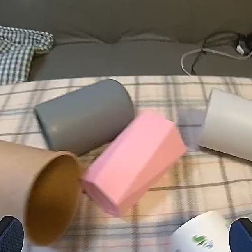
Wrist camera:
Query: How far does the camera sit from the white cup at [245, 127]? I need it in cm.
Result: ~25 centimeters
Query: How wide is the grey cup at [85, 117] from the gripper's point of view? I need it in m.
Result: ~0.07 meters
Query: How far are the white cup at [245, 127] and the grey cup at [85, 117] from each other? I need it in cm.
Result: ~17 centimeters
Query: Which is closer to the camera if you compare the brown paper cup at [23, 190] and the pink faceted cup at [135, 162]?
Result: the brown paper cup
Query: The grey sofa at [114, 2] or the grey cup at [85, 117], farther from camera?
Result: the grey sofa
